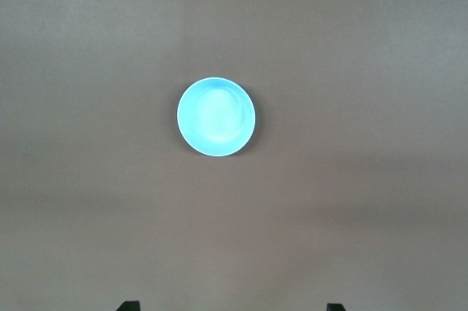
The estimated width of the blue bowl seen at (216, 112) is 12.3 centimeters.
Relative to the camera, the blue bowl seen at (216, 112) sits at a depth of 52.4 centimeters.
